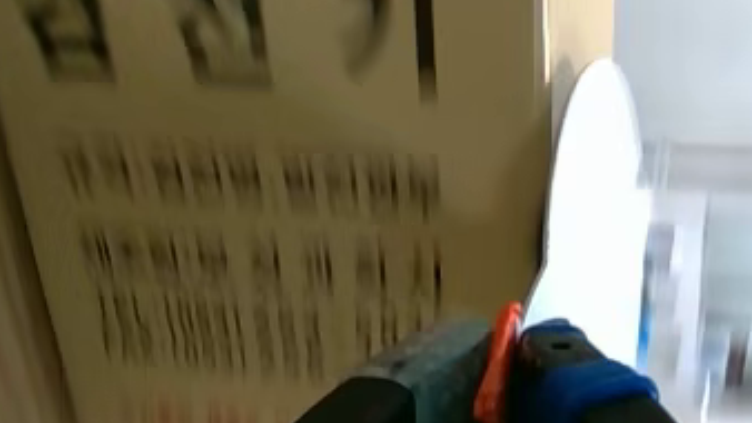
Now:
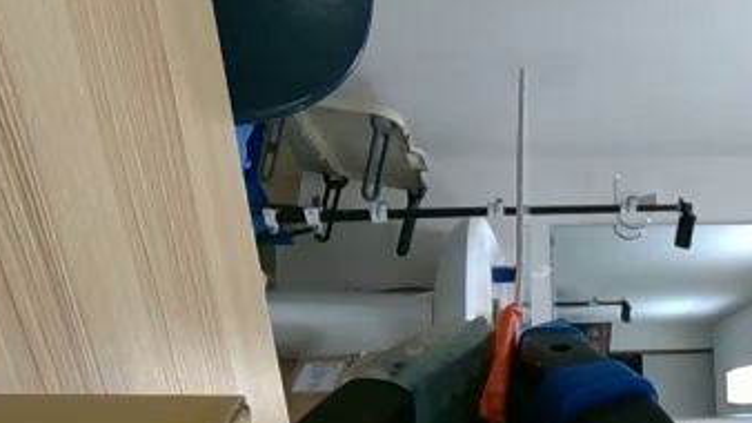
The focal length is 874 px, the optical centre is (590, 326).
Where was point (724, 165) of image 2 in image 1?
out of view
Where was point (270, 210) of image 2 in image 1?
hidden
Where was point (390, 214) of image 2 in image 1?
hidden
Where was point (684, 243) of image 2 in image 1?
out of view
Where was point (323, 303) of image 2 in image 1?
hidden
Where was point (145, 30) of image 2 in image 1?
out of view
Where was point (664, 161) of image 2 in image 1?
out of view
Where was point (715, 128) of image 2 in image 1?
out of view
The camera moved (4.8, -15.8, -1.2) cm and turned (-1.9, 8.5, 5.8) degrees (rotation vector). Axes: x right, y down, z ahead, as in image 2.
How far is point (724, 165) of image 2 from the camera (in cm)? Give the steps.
In image 1: out of view, so can't triangulate
Depth ≈ 256.1 cm
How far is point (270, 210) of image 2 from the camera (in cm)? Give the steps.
In image 1: hidden, so can't triangulate
Depth ≈ 183.1 cm
